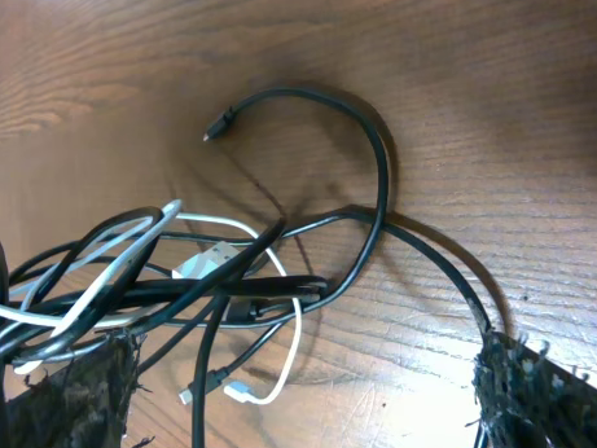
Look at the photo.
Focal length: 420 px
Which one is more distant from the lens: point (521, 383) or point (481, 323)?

point (481, 323)

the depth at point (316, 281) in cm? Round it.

22

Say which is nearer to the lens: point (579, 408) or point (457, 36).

point (579, 408)

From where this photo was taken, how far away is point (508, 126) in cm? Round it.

16

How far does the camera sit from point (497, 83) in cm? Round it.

16

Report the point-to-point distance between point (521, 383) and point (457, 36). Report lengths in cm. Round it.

14

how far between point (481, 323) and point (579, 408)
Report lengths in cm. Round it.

10

